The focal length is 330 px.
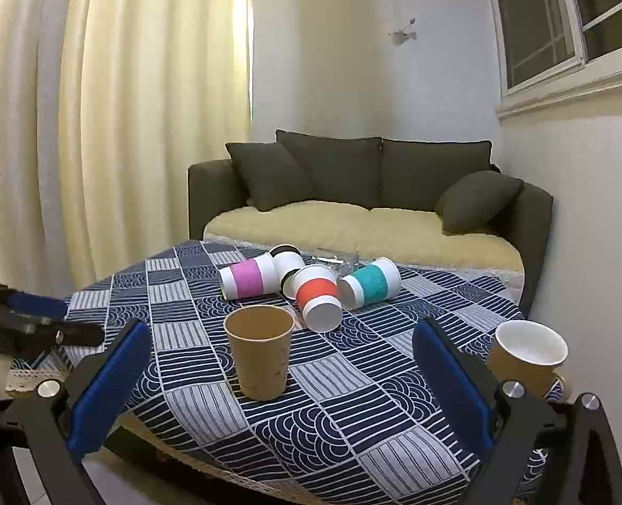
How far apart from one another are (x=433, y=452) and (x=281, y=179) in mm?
1237

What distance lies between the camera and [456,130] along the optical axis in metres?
1.450

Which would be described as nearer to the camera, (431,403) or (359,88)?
(431,403)

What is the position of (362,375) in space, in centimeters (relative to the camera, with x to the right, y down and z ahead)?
(6.3, 14.6, 36.5)

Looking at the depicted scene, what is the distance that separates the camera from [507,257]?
90.6 cm

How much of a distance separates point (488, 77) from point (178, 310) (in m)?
1.709

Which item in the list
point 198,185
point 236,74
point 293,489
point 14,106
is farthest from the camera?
point 236,74

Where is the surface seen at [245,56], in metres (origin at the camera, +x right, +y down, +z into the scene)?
(-0.379, -1.204, 1.693)

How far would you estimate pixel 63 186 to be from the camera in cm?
77.7

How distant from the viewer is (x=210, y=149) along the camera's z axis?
1.566 metres

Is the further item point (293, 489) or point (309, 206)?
point (309, 206)

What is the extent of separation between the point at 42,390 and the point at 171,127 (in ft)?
4.745

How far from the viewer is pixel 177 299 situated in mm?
518

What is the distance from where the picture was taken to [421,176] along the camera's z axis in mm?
1387

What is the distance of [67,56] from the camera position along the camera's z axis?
635mm

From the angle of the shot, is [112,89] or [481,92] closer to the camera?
[112,89]

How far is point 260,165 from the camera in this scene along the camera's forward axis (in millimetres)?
1299

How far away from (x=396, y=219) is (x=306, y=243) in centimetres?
39.9

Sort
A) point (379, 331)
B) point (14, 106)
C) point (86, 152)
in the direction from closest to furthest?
point (379, 331)
point (14, 106)
point (86, 152)

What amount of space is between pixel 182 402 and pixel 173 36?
1463 mm

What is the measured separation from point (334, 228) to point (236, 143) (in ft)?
1.825

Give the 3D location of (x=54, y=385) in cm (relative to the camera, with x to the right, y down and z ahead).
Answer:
(-6.8, 3.8, 6.2)

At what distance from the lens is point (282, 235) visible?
1.092 m
